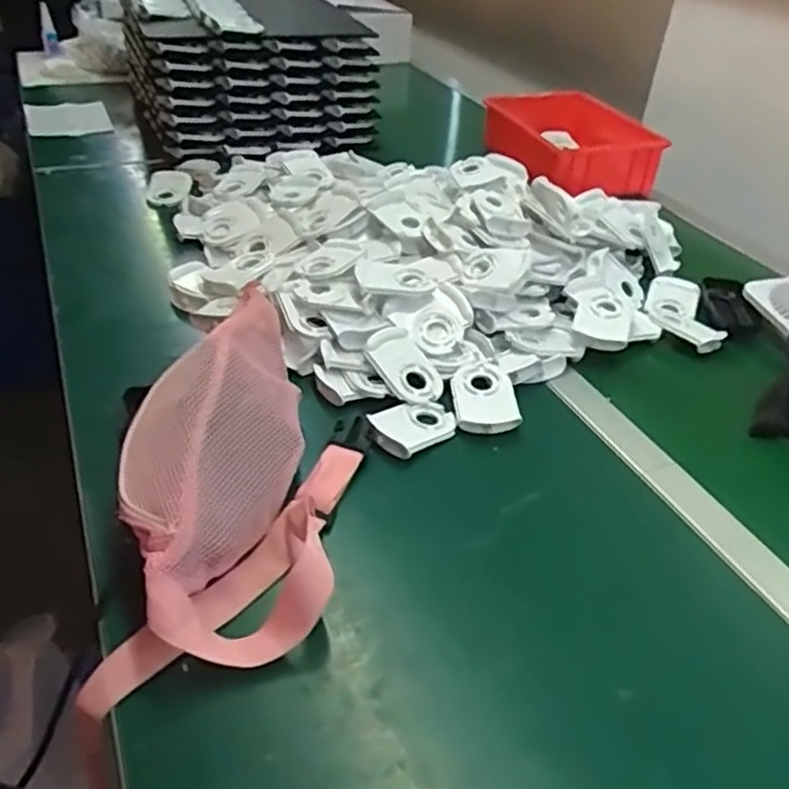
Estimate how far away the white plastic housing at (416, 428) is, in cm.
65.3
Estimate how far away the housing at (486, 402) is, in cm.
69.8
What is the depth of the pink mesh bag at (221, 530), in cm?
55.2
